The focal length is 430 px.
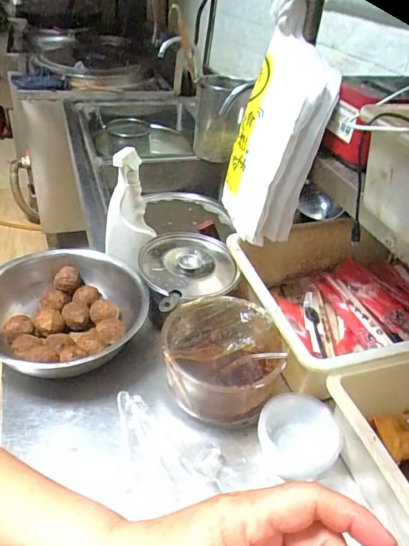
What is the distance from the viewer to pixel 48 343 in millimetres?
648

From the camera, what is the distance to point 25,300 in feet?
2.347

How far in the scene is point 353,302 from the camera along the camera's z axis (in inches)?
31.80

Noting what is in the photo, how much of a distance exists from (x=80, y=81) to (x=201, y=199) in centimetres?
82.1

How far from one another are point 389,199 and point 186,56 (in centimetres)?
139.7

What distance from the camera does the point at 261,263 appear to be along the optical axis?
845 mm

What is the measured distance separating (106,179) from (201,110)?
1.477 ft

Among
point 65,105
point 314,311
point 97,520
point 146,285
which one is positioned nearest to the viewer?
point 97,520

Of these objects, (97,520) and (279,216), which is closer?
(97,520)

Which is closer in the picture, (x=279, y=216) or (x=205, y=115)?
(x=279, y=216)

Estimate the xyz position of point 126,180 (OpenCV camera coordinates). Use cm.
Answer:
(-13.0, -15.4, 72.3)

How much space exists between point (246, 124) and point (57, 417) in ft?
1.688

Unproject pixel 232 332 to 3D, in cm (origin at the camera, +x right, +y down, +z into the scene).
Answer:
(4.3, 9.1, 66.0)

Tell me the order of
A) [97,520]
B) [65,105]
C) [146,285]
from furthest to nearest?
[65,105]
[146,285]
[97,520]

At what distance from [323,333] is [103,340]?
1.233 feet

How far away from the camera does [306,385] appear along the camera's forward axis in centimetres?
62.7

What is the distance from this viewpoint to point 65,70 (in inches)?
70.30

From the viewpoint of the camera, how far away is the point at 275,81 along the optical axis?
622 millimetres

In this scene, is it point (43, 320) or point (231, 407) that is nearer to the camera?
point (231, 407)

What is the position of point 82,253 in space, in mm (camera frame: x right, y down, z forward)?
(-218, -36, 770)

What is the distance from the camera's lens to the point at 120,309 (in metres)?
0.764

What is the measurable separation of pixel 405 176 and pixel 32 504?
442 mm

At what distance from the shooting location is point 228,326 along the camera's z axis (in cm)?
65.9
